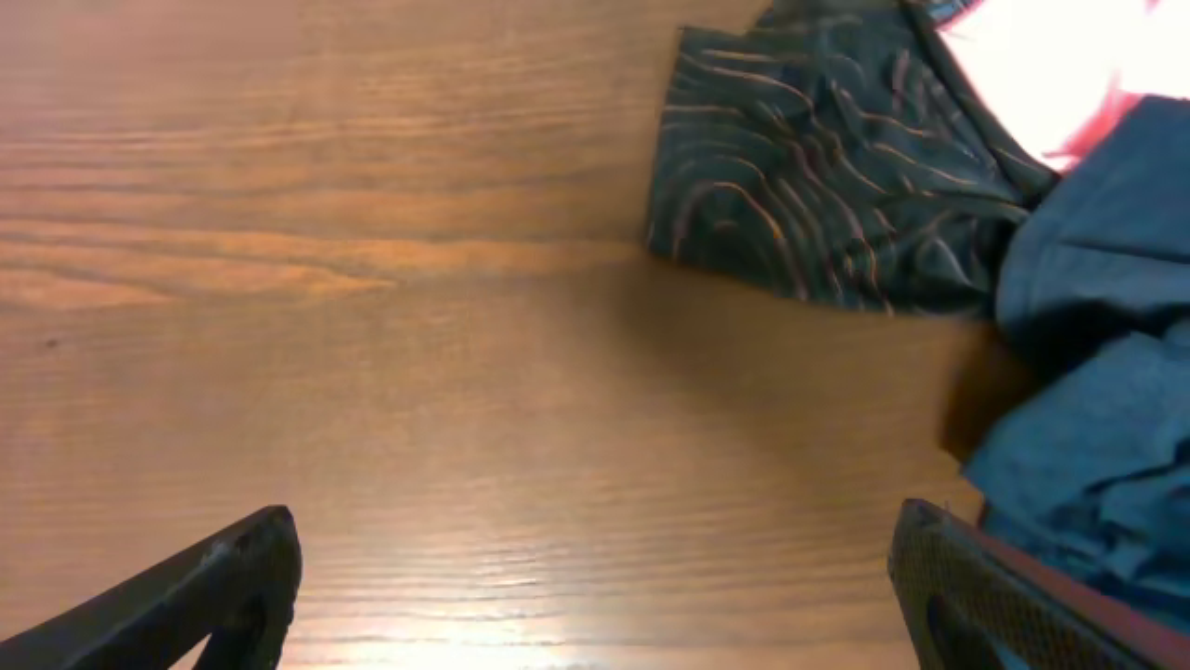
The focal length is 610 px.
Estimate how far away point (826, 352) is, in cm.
27.1
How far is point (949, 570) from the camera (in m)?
0.08
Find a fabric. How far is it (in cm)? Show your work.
Location: (848, 188)
Endpoints: (663, 122), (1052, 182)
Size in pixels = √((1052 − 663)² + (182 − 122)²) = 394 px
Real size ≈ 17.9 cm
Distance from the camera = focal length × real size / size in pixels = 610 × 17.9 / 394 = 27.7 cm
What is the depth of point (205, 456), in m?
0.26
